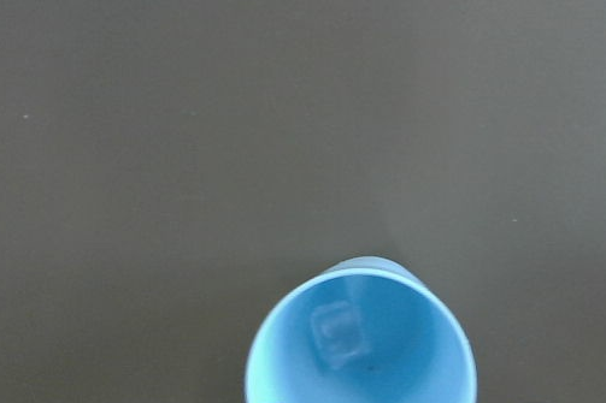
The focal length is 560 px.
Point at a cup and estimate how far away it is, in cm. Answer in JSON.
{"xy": [362, 341], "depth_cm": 26.2}
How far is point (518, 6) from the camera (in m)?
0.282
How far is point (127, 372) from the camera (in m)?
0.267
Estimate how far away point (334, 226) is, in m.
0.272
